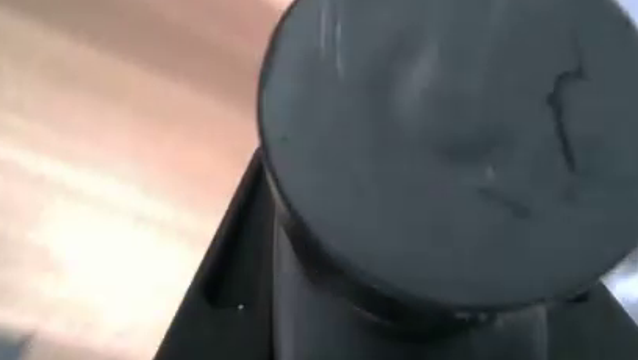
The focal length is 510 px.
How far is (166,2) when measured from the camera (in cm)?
57.6

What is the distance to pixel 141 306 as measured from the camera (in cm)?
44.1

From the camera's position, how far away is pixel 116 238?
451 mm

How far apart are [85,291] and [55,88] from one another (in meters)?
0.192

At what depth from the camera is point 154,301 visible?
448 millimetres

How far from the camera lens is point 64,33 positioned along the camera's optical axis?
1.631 ft

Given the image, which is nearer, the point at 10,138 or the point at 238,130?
the point at 10,138

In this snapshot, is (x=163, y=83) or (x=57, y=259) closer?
(x=57, y=259)

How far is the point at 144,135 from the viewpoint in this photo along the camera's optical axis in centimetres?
50.3

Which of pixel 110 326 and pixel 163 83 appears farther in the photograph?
pixel 163 83

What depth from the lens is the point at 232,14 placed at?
0.625m

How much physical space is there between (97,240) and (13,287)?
2.85 inches

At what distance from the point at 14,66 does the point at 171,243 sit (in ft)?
0.699

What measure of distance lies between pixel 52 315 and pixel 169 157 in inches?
7.08

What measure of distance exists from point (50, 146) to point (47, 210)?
0.060 m

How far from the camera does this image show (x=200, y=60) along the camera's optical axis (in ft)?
1.884

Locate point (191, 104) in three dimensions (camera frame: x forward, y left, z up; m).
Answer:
(0.547, 0.137, 0.082)

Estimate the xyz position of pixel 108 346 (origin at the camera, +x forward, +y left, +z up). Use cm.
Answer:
(41.3, 17.1, -13.5)

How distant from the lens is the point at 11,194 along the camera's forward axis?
0.418 metres

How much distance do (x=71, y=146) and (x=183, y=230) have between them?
0.126m

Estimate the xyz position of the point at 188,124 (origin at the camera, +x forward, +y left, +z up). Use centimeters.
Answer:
(53.5, 13.7, 5.9)
